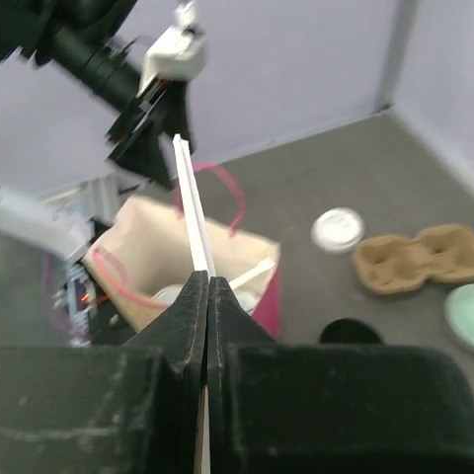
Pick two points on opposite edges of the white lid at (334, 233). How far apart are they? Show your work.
Physical size ≈ 9.7 cm
Opposite edges: (321, 247), (356, 212)
Apparent size = √((356 − 321)² + (247 − 212)²) = 49 px
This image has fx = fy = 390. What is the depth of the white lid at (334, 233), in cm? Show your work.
Depth = focal length × physical size / apparent size = 390 × 9.7 / 49 = 77.2 cm
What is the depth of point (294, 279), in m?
0.708
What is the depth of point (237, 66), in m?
0.827
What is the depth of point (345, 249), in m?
0.724
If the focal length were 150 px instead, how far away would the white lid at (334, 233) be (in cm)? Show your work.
Depth = focal length × physical size / apparent size = 150 × 9.7 / 49 = 29.7 cm
